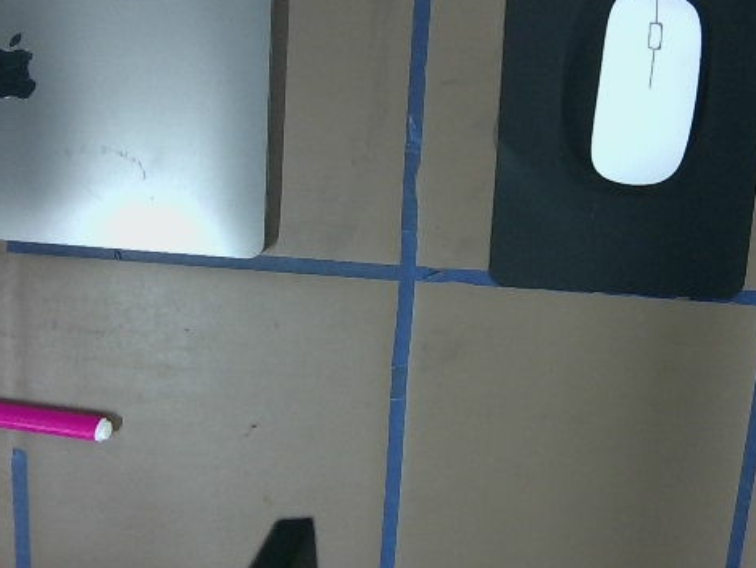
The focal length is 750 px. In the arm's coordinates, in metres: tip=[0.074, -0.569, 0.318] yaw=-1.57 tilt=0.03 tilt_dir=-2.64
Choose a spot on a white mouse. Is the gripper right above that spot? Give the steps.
White mouse: at (653, 29)
Spot straight below the gripper: (497, 291)
Offset right in the image ~ 0.092 m
Offset up in the image ~ 0.158 m
Image right, in the arm's axes = (cos(yaw), sin(yaw)) = (cos(-1.57), sin(-1.57)) = (0.001, -1.000)
Image up, in the arm's axes = (-sin(yaw), cos(yaw)) = (1.000, 0.001)
Move = offset right * image right + offset up * image up = 0.092 * (0.001, -1.000) + 0.158 * (1.000, 0.001) = (0.158, -0.092) m
New position = tip + move = (0.074, -0.569) + (0.158, -0.092) = (0.232, -0.661) m
Distance to move = sqrt(0.158**2 + (-0.092)**2) = 0.183 m
Lined up (within 0.02 m)? 0.183 >= 0.02, so no
